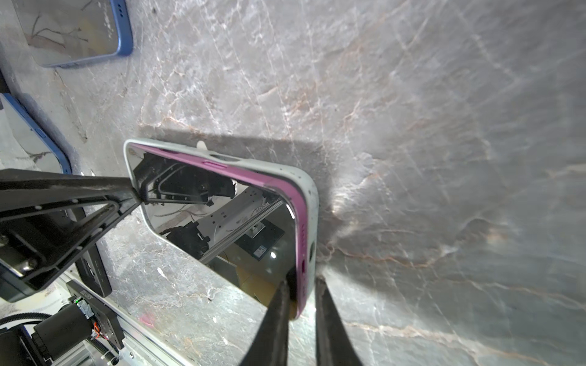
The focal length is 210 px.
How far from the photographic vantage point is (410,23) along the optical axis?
0.212 ft

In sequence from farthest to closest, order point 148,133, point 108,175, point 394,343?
1. point 108,175
2. point 148,133
3. point 394,343

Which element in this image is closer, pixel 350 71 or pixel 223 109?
pixel 350 71

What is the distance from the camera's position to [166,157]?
0.124 m

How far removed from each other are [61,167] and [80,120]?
0.089 meters

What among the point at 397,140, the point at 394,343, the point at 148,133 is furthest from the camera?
the point at 148,133

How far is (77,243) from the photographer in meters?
0.143

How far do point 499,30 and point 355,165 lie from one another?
54 millimetres

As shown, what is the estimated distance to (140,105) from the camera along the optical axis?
0.145 metres

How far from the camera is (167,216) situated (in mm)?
146

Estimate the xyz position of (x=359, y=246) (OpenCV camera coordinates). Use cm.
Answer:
(2.7, 3.0, 9.5)

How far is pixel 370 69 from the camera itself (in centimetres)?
7.3

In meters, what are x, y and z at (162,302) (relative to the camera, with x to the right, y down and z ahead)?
(-0.153, 0.132, 0.229)

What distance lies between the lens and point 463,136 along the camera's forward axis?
66mm

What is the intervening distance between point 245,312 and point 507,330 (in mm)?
147

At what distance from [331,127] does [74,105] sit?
0.256m

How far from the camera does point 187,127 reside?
0.128 meters

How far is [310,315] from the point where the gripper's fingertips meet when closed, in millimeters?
39

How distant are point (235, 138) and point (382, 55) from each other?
7.8 cm

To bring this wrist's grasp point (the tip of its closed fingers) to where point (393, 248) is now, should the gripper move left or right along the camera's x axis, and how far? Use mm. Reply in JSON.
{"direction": "right", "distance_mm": 40}

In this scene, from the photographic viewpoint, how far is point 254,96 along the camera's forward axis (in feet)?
0.324

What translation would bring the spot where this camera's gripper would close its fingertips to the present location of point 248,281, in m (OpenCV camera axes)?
(-0.029, 0.006, 0.024)

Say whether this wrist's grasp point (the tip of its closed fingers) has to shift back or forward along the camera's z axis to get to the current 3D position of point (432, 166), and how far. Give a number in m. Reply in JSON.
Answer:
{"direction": "back", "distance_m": 0.022}

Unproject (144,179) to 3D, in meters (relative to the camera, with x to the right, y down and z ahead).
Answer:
(-0.109, 0.002, 0.145)

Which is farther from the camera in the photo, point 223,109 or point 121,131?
point 121,131

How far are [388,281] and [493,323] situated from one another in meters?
0.037
